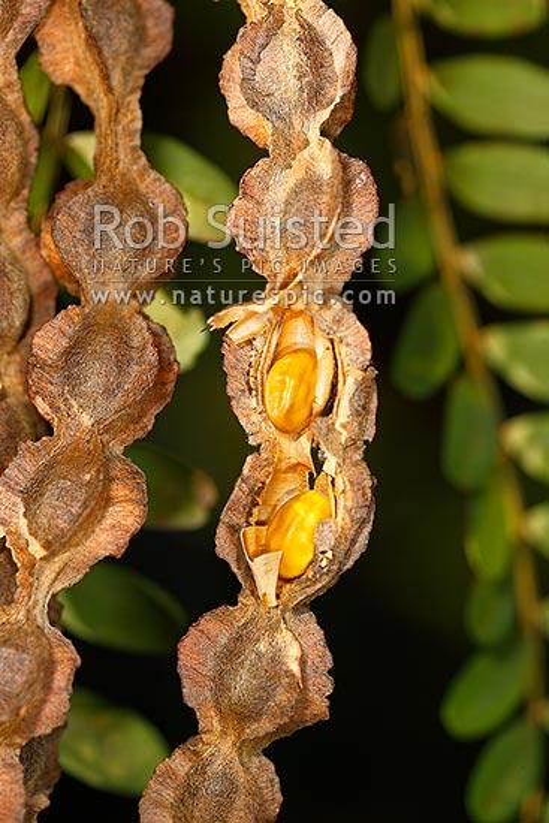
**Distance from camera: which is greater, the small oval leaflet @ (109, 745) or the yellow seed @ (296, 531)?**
small oval leaflet

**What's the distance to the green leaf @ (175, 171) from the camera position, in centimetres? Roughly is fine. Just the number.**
21

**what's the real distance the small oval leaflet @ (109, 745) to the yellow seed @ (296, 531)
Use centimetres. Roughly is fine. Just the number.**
5

